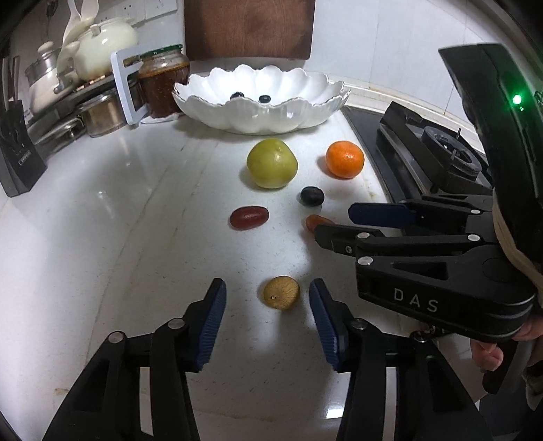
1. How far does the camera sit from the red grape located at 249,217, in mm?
171 mm
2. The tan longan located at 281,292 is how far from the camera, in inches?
4.9 in
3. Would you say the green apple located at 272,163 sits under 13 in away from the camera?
yep
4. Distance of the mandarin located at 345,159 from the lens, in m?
0.209 m
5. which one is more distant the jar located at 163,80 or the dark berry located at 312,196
the jar
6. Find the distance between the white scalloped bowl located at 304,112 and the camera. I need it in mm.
230 mm
